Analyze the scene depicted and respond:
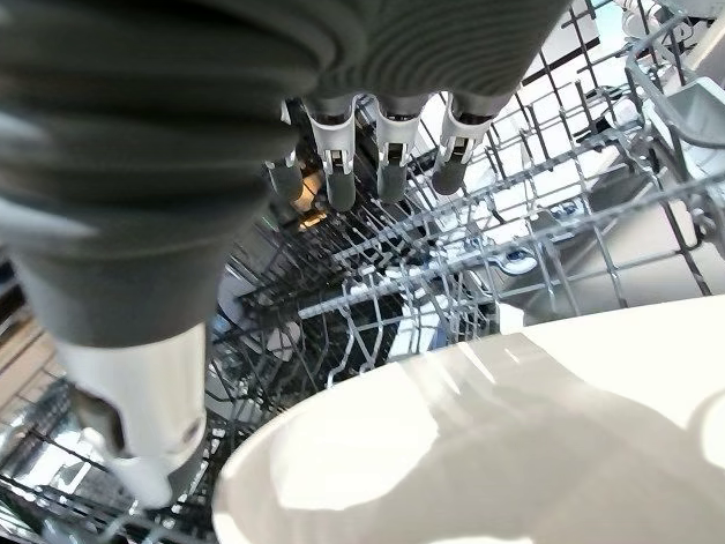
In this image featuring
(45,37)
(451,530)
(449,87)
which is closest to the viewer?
(45,37)

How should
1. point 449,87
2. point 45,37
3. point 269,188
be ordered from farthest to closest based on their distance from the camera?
point 449,87, point 269,188, point 45,37

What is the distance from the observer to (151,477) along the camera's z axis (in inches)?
2.88

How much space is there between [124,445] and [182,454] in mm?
12

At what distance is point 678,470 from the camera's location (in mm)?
132

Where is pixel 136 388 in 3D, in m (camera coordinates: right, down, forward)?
(-0.039, 0.020, 0.061)

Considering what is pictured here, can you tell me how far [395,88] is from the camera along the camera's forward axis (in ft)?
0.283

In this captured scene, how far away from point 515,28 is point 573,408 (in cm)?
14.3

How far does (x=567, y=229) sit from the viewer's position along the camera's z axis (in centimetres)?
22.2

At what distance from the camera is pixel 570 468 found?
14.0cm

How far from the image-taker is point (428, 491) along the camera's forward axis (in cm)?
13.5

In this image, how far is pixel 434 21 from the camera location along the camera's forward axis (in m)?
0.068

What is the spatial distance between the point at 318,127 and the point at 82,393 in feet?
0.426

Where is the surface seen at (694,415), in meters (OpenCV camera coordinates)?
(0.125, 0.054, 0.140)

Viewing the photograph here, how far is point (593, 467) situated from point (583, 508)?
0.64 inches

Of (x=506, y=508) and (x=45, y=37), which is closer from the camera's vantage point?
(x=45, y=37)

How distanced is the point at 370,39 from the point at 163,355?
2.61 inches

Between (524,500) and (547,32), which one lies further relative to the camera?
(524,500)

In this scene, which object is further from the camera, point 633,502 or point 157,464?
point 633,502

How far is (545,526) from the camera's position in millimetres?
127

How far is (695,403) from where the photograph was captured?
0.464ft

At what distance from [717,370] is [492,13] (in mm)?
160

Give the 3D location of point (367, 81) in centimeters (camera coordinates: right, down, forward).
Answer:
(0.1, -4.1, 8.2)
